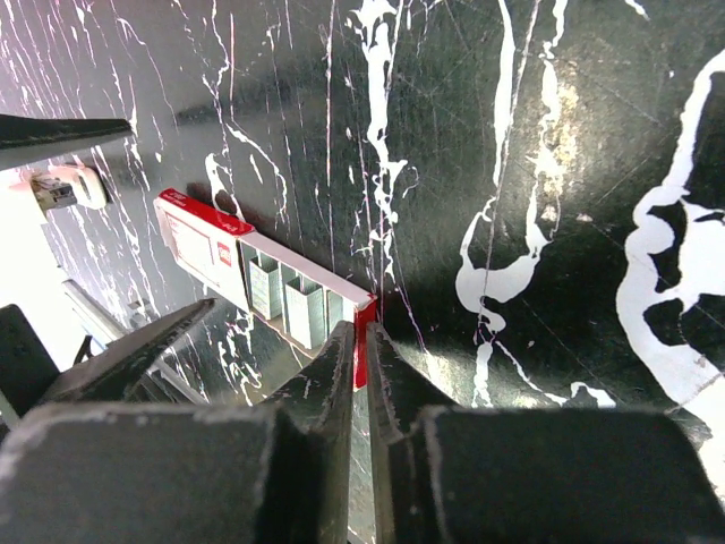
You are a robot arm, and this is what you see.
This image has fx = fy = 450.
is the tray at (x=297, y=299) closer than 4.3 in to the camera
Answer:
no
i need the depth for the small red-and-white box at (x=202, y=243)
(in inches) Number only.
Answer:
7.8
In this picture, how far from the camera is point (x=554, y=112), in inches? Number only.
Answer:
3.4
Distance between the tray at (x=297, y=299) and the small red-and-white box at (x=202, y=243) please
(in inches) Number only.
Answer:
2.5
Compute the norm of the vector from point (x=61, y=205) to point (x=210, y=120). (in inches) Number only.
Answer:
7.9
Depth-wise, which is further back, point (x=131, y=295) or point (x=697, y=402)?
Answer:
point (x=131, y=295)
